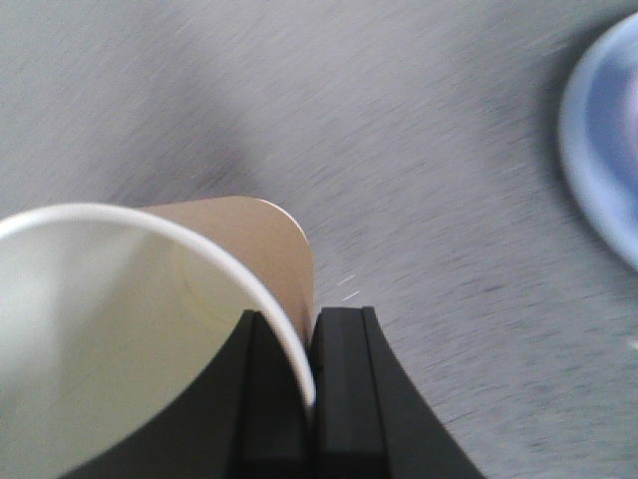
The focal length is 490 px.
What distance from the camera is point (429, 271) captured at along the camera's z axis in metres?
0.336

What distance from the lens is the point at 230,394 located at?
0.251 feet

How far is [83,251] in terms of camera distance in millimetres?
129

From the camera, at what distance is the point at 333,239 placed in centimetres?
34.9

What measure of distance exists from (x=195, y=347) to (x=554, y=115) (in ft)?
1.015

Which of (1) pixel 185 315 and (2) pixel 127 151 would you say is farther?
(2) pixel 127 151

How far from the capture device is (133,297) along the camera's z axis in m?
0.163

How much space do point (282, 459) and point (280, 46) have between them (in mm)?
370

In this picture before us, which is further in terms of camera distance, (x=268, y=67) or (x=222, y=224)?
(x=268, y=67)

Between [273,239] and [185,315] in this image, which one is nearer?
[273,239]

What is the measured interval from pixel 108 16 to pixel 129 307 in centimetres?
34.0

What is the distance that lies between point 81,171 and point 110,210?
12.67 inches

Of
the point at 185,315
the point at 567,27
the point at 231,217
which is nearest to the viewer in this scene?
the point at 231,217

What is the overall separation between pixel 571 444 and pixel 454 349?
0.086 metres

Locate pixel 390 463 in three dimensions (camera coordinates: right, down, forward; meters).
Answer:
(0.011, 0.032, 0.066)

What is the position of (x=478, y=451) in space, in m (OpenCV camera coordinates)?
(0.104, 0.142, 0.305)

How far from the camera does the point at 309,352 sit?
9.7 centimetres

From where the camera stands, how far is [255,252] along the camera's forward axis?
0.417ft

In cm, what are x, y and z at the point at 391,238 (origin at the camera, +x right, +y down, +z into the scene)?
(5.9, 1.3, 34.5)

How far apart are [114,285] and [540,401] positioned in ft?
0.902

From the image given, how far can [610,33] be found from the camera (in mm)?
341

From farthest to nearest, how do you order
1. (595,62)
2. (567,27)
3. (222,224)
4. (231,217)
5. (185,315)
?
(567,27)
(595,62)
(185,315)
(231,217)
(222,224)

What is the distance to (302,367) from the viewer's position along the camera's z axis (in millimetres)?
85
